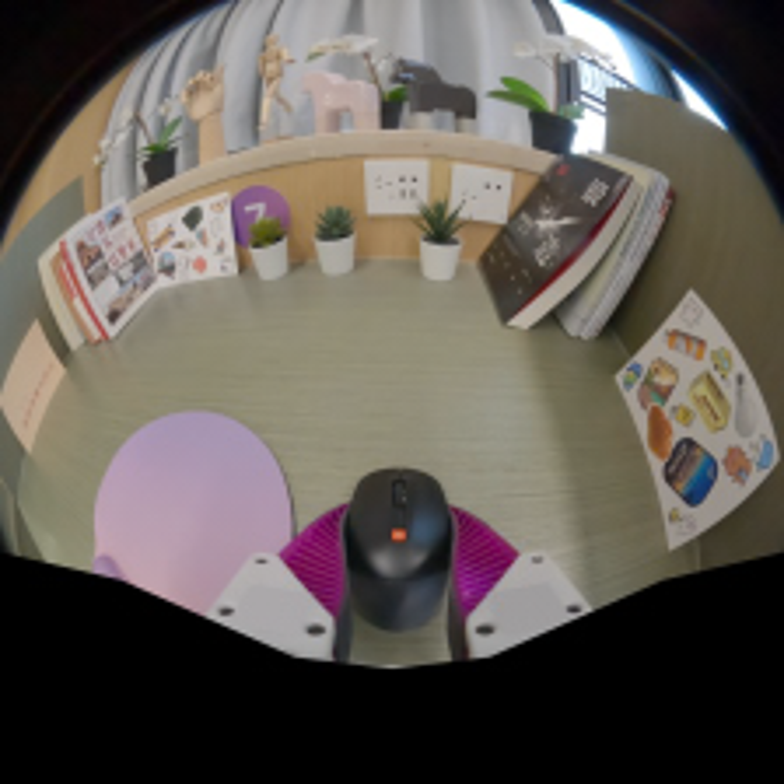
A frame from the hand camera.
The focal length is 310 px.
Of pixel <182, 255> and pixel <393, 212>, pixel <182, 255> is lower.
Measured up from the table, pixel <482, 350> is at 0.00 m.
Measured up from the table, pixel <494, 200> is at 0.11 m.
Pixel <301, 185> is 0.13 m above the table.
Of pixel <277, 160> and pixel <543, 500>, pixel <543, 500> is lower.
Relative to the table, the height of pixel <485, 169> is 0.16 m.
